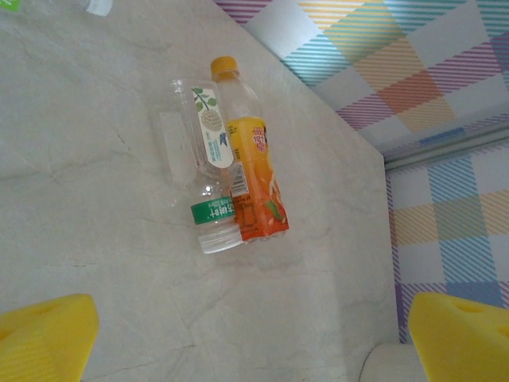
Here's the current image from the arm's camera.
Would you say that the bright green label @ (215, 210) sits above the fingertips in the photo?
Yes.
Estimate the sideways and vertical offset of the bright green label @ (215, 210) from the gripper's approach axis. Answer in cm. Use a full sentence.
The in-plane displacement from the gripper axis to the bright green label @ (215, 210) amounts to 3.2 cm left and 6.7 cm down.
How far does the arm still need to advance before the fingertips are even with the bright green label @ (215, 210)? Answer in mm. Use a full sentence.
The approach-axis offset between the TCP and the bright green label @ (215, 210) is 180 mm.
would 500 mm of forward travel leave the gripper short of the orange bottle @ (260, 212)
no
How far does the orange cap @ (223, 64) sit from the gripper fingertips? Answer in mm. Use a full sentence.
The gap from the gripper tips to the orange cap @ (223, 64) is around 311 mm.
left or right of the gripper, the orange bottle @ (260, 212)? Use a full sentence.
The side of the gripper that the orange bottle @ (260, 212) is on is the right.
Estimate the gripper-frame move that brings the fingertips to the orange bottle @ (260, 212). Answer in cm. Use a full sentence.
Measured from the fingertips in the tool frame, the orange bottle @ (260, 212) lies 1.0 cm right, 8.2 cm down and 20.2 cm forward.
